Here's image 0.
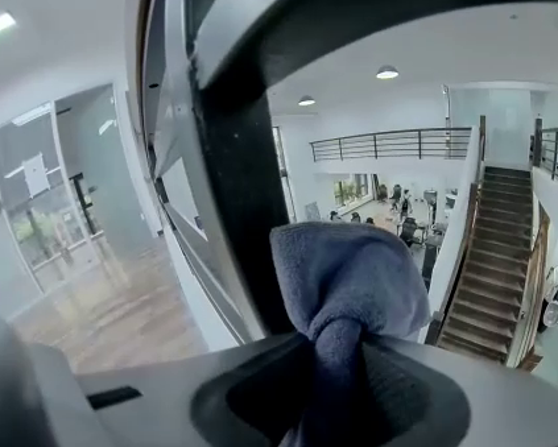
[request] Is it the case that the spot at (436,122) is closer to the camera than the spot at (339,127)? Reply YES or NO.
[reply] YES
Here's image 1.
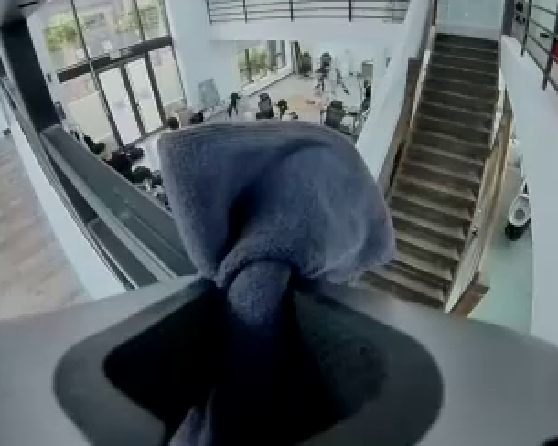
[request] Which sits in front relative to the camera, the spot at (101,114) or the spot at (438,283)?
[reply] The spot at (438,283)
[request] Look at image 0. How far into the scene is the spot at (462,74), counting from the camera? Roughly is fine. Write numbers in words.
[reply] Three hundred two centimetres
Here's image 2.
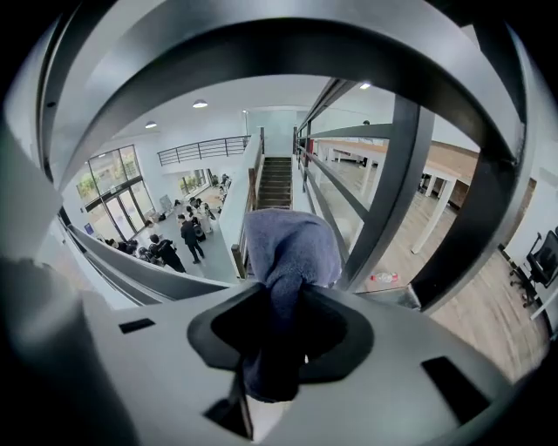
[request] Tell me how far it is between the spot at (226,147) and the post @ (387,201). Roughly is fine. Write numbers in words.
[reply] Six hundred eighty-one centimetres
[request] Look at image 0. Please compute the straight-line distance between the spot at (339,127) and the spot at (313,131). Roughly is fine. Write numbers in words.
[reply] One hundred forty-six centimetres
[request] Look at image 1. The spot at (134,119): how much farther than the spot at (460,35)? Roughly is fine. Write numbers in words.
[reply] Three hundred one centimetres
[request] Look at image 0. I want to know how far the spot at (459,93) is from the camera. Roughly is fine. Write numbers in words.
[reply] Four hundred centimetres
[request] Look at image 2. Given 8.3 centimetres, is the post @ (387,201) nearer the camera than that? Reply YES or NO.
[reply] NO
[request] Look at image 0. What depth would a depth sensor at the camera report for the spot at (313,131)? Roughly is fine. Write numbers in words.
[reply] Eight hundred eleven centimetres
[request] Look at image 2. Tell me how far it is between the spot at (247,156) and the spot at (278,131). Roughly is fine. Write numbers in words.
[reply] Three hundred seventy-two centimetres
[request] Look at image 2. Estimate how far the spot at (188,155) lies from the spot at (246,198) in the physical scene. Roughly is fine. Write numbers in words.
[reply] Five hundred two centimetres
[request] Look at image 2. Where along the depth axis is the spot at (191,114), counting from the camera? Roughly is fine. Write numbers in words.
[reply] Four hundred fifty-nine centimetres
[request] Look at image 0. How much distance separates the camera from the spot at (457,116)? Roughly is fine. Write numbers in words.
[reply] Four hundred thirty-one centimetres
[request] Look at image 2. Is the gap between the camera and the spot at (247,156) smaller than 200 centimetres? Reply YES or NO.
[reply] NO
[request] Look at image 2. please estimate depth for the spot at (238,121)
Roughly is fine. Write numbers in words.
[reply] Four hundred ninety-nine centimetres
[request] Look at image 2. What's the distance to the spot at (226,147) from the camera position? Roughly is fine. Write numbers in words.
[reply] Five hundred forty-seven centimetres
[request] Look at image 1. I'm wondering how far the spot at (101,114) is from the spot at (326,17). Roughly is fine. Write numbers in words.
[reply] Six hundred thirty-five centimetres
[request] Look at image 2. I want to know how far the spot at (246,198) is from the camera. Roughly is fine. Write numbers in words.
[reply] Three hundred ninety centimetres
